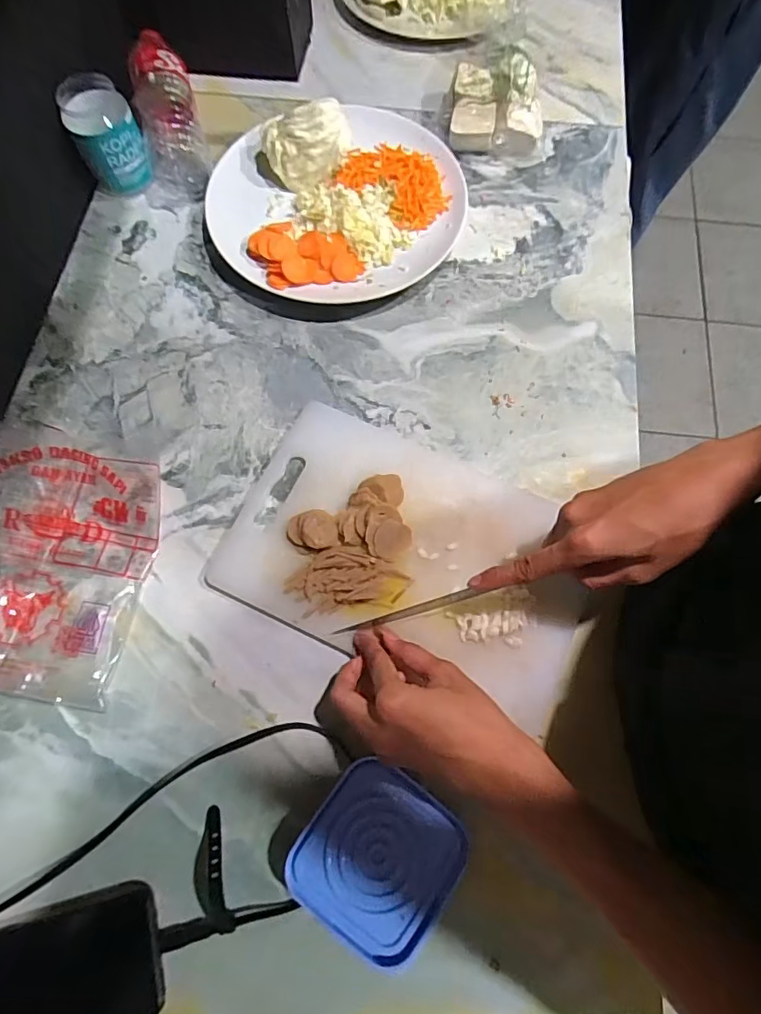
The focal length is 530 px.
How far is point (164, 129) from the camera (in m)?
0.55
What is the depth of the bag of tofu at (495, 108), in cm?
58.8
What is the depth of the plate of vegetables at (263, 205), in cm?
54.1
